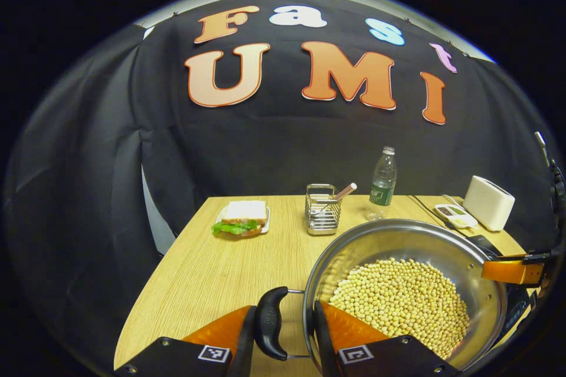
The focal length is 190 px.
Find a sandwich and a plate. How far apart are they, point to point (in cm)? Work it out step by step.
Sandwich: pixel (244, 217), depth ~ 43.9 cm
Plate: pixel (265, 228), depth ~ 46.5 cm
Offset in the image plane ~ 5.7 cm
Depth offset = 46.5 - 43.9 = 2.6 cm
Straight-line distance = sqrt(offset in the image plane**2 + depth offset**2) = sqrt(5.7**2 + 2.6**2) = 6.3 cm
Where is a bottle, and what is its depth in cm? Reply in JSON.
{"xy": [383, 179], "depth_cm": 43.8}
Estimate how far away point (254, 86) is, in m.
0.525
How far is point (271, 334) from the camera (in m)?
0.104
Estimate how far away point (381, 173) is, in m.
0.440
